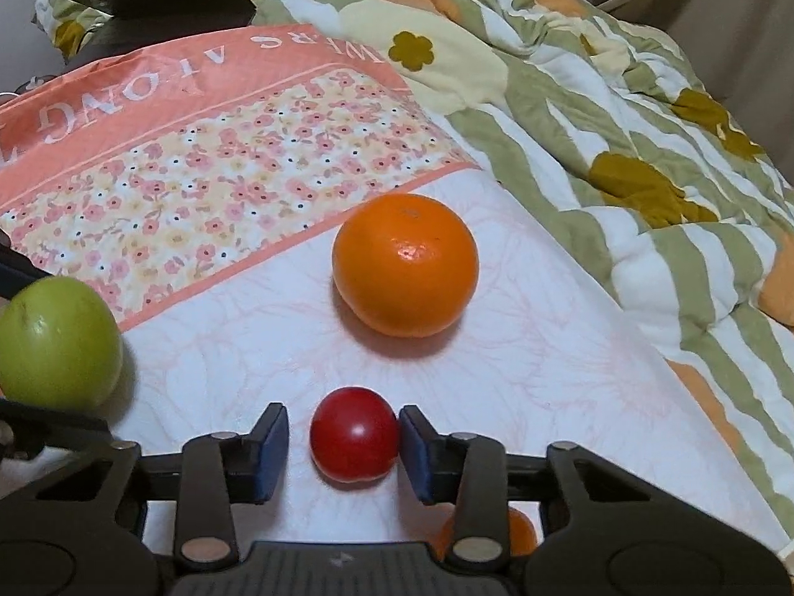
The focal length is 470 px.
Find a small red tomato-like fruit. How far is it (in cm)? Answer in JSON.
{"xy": [354, 441], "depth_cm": 14.4}
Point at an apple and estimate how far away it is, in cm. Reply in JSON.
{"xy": [56, 351], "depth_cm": 12.7}
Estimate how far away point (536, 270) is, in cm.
21.1
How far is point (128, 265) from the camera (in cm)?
19.5
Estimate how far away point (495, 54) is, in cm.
57.1
